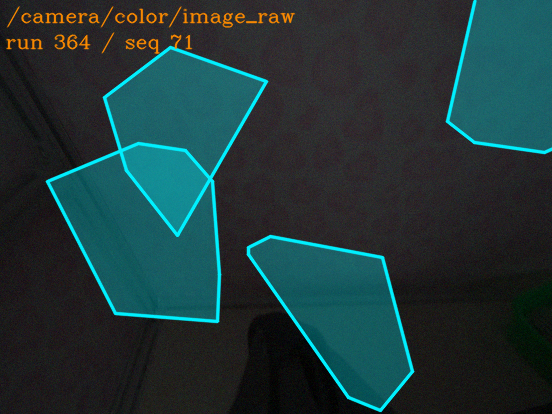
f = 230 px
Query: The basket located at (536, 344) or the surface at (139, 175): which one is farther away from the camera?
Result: The basket located at (536, 344).
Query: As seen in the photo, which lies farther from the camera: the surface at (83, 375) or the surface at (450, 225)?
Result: The surface at (450, 225).
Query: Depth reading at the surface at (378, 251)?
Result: 54.2 cm.
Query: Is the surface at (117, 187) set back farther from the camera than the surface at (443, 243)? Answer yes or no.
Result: No.
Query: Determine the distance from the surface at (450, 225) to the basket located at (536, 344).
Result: 27.5 cm.
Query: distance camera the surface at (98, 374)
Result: 44.9 cm.
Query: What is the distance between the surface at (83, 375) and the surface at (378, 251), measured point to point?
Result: 63.0 cm.
